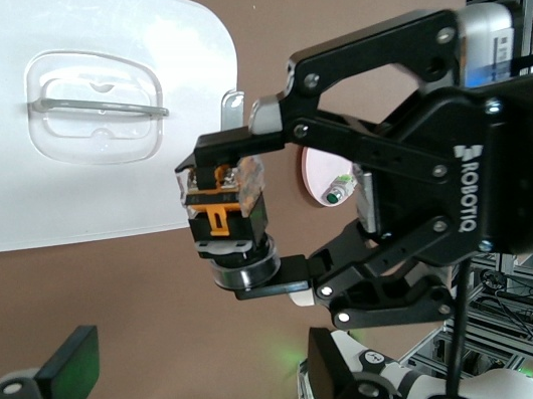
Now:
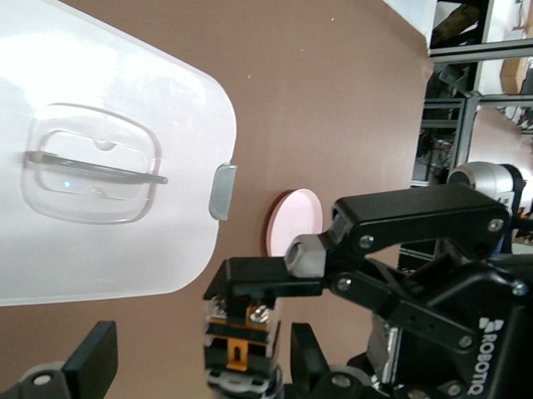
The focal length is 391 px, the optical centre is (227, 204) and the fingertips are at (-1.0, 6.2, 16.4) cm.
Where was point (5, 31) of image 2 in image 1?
out of view
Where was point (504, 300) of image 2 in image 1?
[477, 122]
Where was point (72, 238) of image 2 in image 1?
[90, 180]
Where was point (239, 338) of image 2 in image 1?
[215, 203]
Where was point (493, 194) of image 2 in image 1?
[486, 35]
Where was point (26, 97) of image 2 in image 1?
[17, 50]
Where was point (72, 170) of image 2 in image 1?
[76, 114]
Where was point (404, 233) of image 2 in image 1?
[348, 64]
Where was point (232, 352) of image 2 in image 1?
[213, 220]
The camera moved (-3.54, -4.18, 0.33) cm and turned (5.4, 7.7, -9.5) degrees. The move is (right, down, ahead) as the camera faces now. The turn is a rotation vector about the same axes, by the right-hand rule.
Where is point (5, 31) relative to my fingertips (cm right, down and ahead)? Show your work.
Same point in image 1: out of view, so can't triangulate
Estimated depth ≈ 26.7 cm
Right of the camera ≈ -15.3 cm
Down from the camera ≈ -12.0 cm
From the fingertips = (right, down, depth) − fingertips = (-15.3, -12.0, 26.7) − (-1.0, 6.2, 16.4) = (-14.3, -18.2, 10.3) cm
Between the fingers? no
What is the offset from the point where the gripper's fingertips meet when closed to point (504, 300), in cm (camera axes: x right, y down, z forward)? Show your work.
Same point in image 1: (477, 122)
Lens distortion: small
Corrected for the turn = (477, 122) rotated by (-5.4, -7.7, 9.5) degrees = (413, 199)
Disparity in y = 199 − 300 = -101 px
Pixels from centre = 199 − 204 = -5 px
Depth = (focal length × move down − pixels from centre × move ahead) ÷ disparity = (391 × (-4.18) − (-5) × 0.33) ÷ (-101) = (-1634.38 − (-1.65)) ÷ (-101) = -1632.73 ÷ (-101) = 16.2 cm
Right of the camera = (x − centre x) × depth ÷ focal length = (504 − 227) × 16.2 ÷ 391 = 11.5 cm
Down from the camera = (y − centre y) × depth ÷ focal length = (300 − 204) × 16.2 ÷ 391 = 4.0 cm
From the fingertips = (right, down, depth) − fingertips = (11.5, 4.0, 16.2) − (-1.0, 6.2, 16.4) = (12.5, -2.2, -0.2) cm
Between the fingers? no
